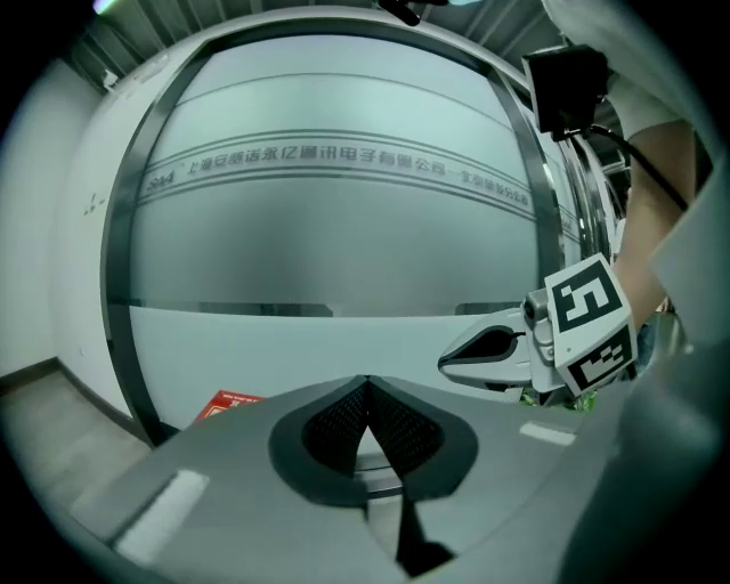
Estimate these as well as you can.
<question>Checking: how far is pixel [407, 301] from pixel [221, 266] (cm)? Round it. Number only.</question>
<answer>62</answer>
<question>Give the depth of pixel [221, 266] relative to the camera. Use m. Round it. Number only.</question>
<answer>0.46</answer>
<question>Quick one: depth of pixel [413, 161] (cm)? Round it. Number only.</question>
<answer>52</answer>
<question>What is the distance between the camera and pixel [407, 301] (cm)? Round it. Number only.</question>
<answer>55</answer>
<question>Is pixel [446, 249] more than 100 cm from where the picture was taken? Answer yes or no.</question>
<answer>no</answer>
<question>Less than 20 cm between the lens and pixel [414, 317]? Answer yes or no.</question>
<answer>no</answer>
